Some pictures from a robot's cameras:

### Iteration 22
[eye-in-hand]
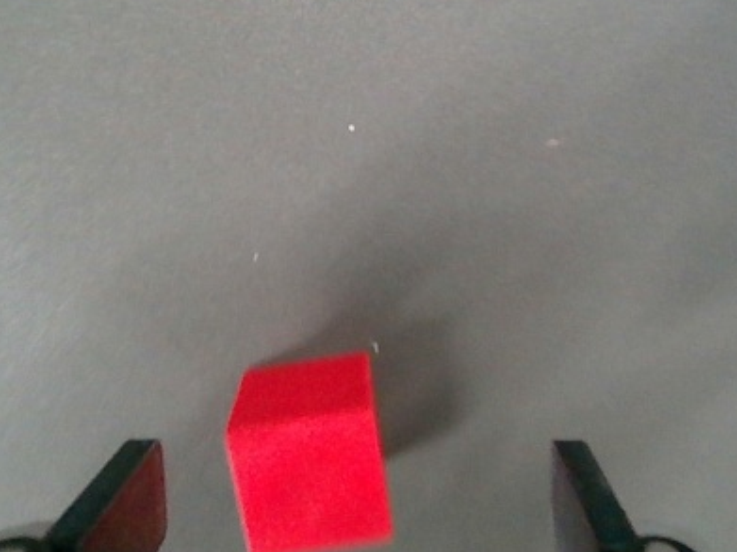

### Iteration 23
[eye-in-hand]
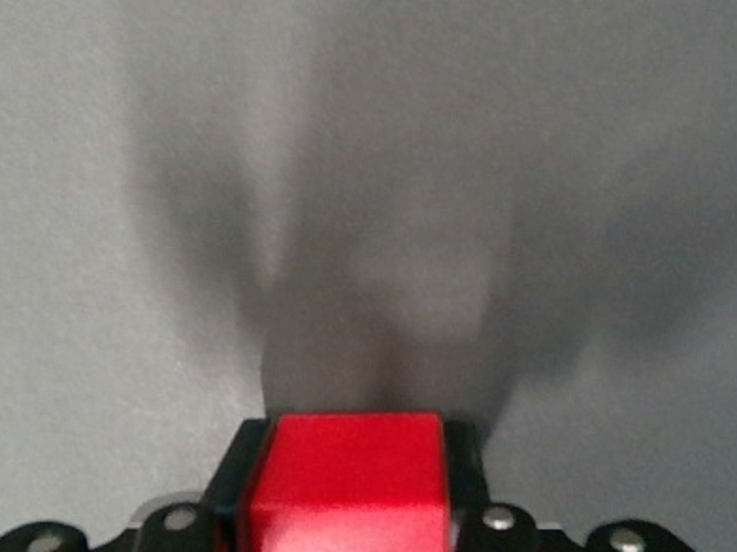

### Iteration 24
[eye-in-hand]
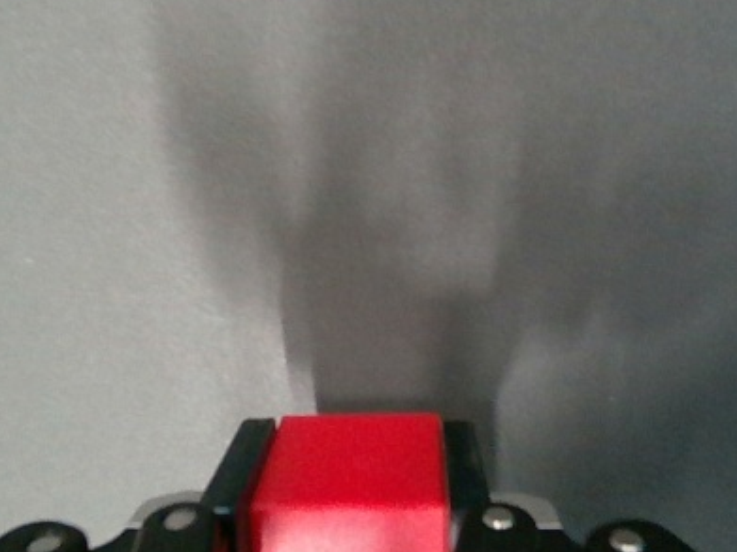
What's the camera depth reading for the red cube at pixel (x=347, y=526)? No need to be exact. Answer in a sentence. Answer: The camera is 12 cm from the red cube at pixel (x=347, y=526).
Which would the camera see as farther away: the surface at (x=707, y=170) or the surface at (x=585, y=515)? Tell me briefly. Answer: Farther: the surface at (x=585, y=515)
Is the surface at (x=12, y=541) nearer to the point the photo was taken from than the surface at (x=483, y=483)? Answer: yes
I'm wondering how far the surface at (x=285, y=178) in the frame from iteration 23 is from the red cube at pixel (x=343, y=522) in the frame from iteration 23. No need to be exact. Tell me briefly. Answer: About 7 cm.
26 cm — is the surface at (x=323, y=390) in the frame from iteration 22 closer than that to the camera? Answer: yes
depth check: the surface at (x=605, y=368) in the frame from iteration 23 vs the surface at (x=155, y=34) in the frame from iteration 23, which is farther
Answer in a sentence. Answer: The surface at (x=605, y=368) in the frame from iteration 23 is more distant.
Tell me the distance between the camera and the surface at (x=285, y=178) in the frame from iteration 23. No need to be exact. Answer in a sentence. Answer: It's roughly 15 cm from the lens.
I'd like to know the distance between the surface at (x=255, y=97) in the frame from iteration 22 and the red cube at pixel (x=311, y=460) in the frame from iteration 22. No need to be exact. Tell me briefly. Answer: About 9 cm.
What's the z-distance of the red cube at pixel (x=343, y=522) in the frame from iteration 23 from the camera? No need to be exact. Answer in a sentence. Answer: The red cube at pixel (x=343, y=522) in the frame from iteration 23 sits about 12 cm away.
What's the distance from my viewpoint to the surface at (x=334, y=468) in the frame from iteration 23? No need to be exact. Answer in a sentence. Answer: That's 13 cm.
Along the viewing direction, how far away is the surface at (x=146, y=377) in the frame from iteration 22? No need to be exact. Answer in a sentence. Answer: It's 21 cm away.
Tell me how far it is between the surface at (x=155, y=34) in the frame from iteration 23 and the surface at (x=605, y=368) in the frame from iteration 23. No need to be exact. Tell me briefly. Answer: Just about 12 cm.
